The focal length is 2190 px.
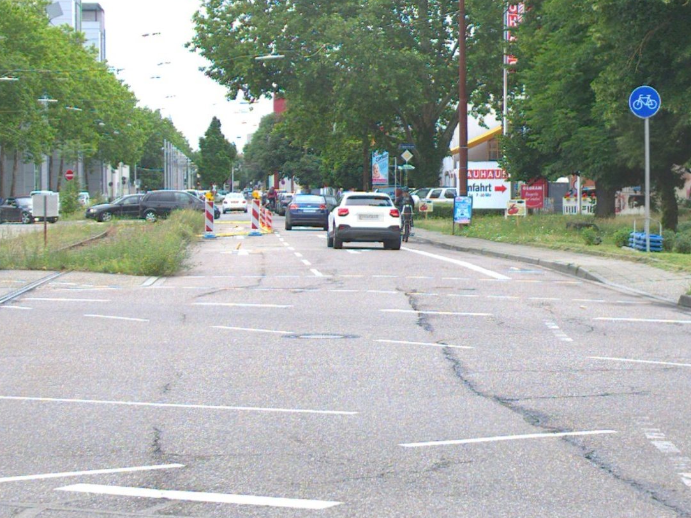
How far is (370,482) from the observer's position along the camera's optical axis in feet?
38.0

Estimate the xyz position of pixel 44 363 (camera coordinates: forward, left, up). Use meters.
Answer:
(19.42, 2.66, -0.92)

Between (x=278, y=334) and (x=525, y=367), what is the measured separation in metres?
4.92

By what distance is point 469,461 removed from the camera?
12507mm

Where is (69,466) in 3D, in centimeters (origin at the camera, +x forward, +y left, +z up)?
(1234, 155, -115)

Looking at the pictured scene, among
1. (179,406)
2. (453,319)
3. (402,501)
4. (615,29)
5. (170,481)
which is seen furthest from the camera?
(615,29)

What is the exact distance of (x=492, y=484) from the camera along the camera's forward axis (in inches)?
452

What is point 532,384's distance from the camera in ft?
57.3

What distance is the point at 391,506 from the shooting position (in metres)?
10.6

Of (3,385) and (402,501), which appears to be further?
(3,385)

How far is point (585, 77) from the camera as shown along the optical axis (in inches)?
2581

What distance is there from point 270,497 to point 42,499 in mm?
1130

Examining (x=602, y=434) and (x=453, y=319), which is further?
(x=453, y=319)

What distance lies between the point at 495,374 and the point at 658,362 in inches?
76.0

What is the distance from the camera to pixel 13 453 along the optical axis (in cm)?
1281

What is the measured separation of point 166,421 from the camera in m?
14.6

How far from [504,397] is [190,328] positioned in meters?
8.71

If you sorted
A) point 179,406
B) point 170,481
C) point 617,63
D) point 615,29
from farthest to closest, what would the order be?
point 617,63 > point 615,29 > point 179,406 > point 170,481

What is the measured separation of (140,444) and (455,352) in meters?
7.89

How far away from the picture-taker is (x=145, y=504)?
35.3 feet

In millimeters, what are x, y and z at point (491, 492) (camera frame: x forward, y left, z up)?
(11154, -746, -1185)

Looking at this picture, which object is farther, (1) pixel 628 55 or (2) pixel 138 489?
(1) pixel 628 55

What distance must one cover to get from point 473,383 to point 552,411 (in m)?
2.41
